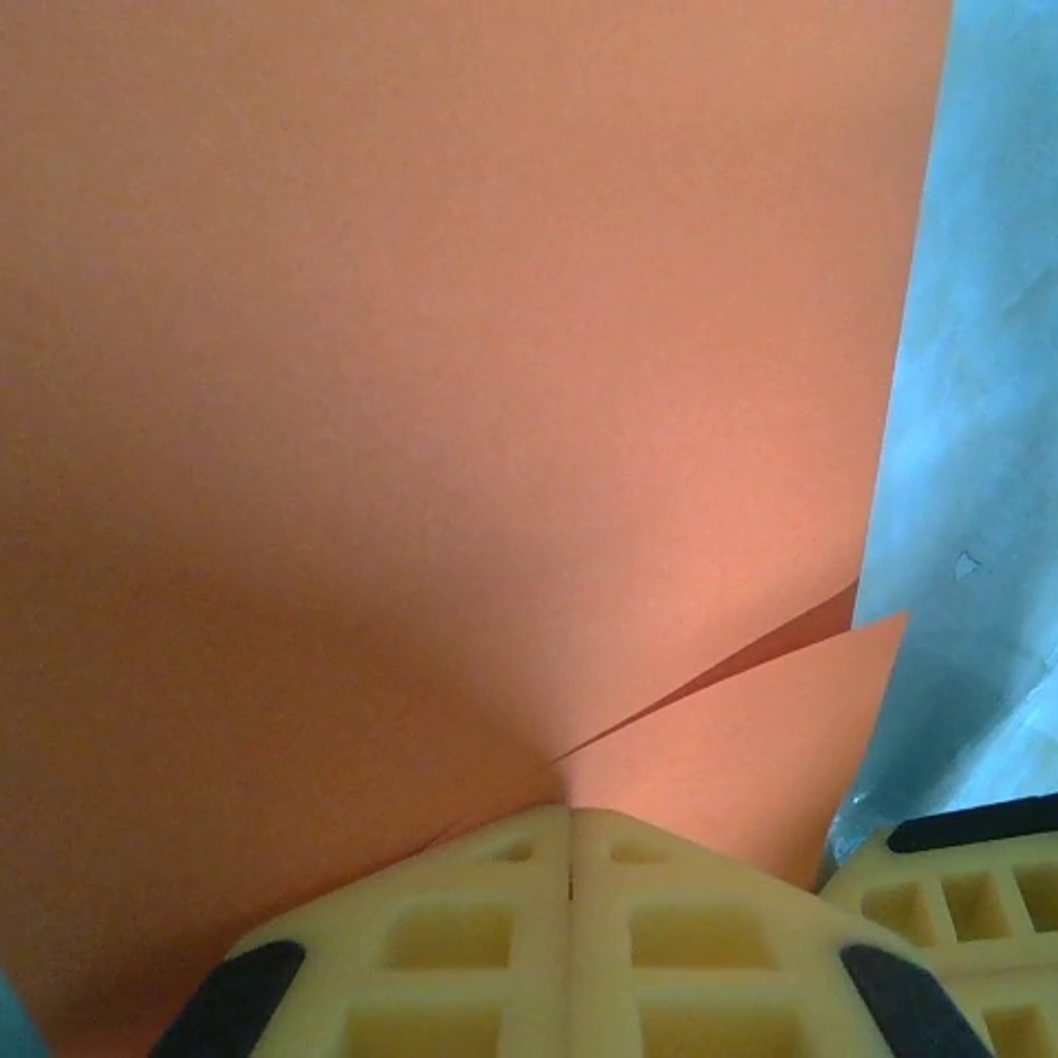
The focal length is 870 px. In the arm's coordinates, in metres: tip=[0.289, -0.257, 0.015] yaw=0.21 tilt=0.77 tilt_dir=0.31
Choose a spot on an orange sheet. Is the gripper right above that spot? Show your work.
Orange sheet: at (380, 380)
Going straight down, the gripper lands at: (562, 847)
Offset right in the image ≈ -0.019 m
Offset up in the image ≈ 0.054 m
Image right, in the arm's axes = (cos(yaw), sin(yaw)) = (cos(0.21), sin(0.21)) = (0.978, 0.208)
Image up, in the arm's axes = (-sin(yaw), cos(yaw)) = (-0.208, 0.978)
Move = offset right × image right + offset up × image up = -0.019 × (0.978, 0.208) + 0.054 × (-0.208, 0.978) = (-0.030, 0.049) m
Target = tip + move = (0.289, -0.257) + (-0.030, 0.049) = (0.259, -0.208) m
Length of the move = √((-0.030)² + 0.049²) = 0.057 m
Lined up (within 0.02 m)? 0.057 ≥ 0.02, so no
